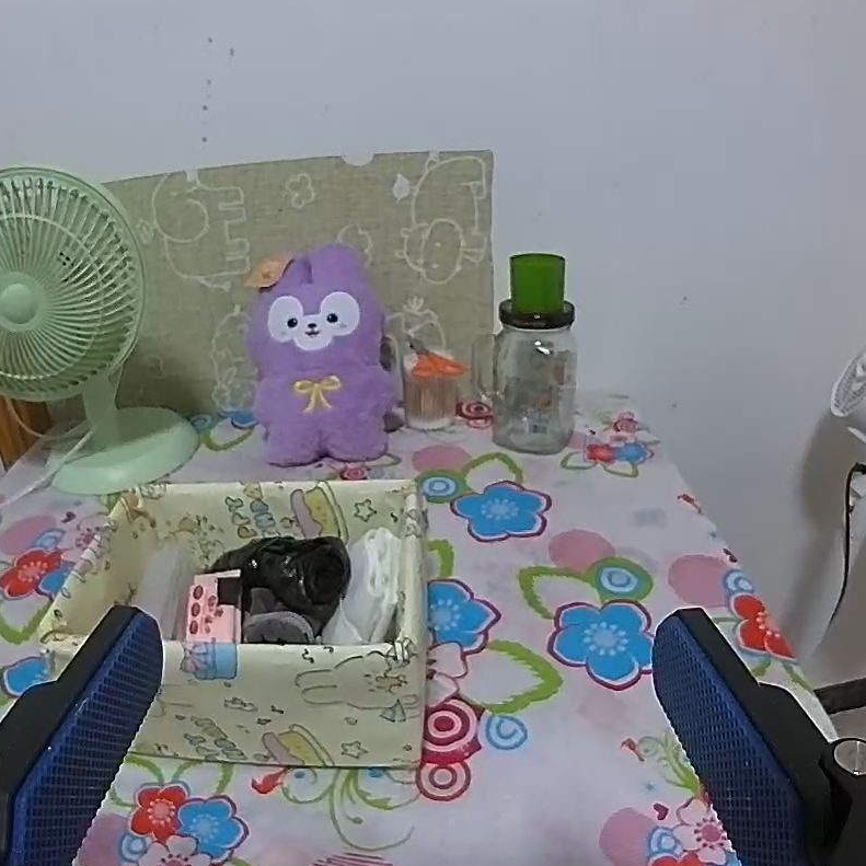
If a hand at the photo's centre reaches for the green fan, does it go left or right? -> Left
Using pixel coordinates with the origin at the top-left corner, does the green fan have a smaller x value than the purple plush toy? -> Yes
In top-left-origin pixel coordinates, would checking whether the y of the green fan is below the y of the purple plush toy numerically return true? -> Yes
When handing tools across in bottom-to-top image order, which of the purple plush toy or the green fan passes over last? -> The green fan
